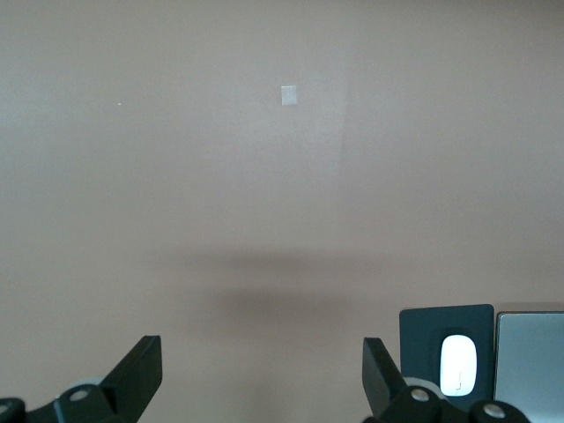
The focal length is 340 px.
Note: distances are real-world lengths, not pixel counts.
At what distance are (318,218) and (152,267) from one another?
29.8 cm

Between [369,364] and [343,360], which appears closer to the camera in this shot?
[369,364]

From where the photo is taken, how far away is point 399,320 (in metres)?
0.588

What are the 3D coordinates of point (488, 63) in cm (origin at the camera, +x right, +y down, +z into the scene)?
(32.2, -24.0, 53.4)

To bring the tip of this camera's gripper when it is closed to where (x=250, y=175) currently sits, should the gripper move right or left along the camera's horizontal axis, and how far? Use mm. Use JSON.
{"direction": "left", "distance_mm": 46}

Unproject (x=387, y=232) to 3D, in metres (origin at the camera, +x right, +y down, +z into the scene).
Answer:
(0.172, 0.028, 0.572)

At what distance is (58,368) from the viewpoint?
2.025ft

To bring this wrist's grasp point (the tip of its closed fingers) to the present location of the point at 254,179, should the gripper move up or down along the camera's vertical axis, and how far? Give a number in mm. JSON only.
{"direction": "up", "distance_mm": 122}

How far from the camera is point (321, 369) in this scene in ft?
1.980

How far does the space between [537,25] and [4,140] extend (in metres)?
0.878

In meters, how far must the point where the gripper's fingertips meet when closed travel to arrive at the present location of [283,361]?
0.482

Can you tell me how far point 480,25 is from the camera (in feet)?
1.728

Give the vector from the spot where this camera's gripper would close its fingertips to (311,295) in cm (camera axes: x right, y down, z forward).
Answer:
(5.6, 7.6, 42.4)

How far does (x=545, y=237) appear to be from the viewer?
0.565 m

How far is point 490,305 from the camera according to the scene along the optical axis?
0.580 metres

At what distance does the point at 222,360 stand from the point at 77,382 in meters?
0.271

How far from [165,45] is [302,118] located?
250 mm

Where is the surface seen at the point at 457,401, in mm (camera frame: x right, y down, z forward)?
(304, 327, 595)

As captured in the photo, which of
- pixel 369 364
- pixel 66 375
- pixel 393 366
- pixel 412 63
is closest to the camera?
pixel 393 366

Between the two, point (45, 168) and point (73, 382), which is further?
point (73, 382)

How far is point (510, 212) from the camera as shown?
562 mm

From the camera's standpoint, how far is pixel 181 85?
0.552 meters

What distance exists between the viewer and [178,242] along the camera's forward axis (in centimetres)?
58.3

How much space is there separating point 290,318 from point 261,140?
0.308 meters

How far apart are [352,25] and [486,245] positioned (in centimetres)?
42.2

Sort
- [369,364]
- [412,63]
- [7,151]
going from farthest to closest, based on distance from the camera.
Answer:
[7,151], [412,63], [369,364]
